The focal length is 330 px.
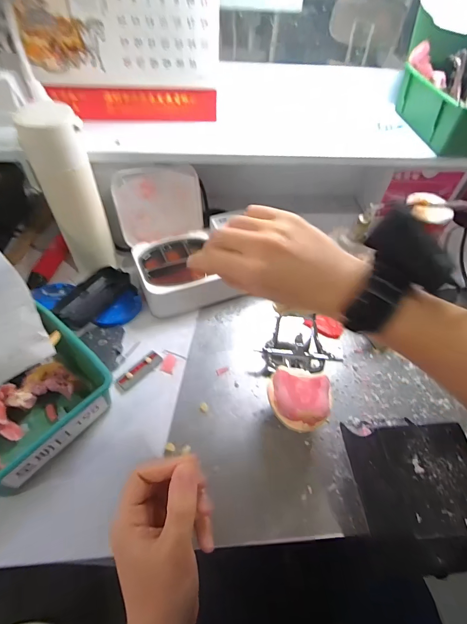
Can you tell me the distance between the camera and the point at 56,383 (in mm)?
380

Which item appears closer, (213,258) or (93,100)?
(213,258)

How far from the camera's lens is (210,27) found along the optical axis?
1.439 ft

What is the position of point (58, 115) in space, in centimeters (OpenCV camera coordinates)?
(-19.1, -21.3, 36.9)

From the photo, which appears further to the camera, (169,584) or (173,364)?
(173,364)

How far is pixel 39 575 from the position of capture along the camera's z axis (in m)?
0.990

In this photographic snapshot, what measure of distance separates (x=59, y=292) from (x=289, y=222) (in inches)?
15.07

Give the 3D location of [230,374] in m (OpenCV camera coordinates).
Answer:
(-0.004, 0.082, 0.428)

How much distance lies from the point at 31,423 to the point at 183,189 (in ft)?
1.202

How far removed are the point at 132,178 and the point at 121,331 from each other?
0.697ft

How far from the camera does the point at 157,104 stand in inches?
19.16

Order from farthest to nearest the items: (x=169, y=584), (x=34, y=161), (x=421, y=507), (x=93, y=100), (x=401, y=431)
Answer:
(x=93, y=100)
(x=34, y=161)
(x=401, y=431)
(x=421, y=507)
(x=169, y=584)

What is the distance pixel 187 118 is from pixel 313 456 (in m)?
0.495

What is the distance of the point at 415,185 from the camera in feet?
2.008

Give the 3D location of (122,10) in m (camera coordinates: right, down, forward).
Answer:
(-0.137, -0.369, 0.422)

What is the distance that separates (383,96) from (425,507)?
588 mm

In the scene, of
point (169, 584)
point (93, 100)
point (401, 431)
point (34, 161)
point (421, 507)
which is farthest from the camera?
point (93, 100)

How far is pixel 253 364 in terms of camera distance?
442mm

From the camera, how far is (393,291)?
270mm

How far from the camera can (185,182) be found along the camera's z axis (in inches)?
19.48

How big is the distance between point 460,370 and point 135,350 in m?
0.363

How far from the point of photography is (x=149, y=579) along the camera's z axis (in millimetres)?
217
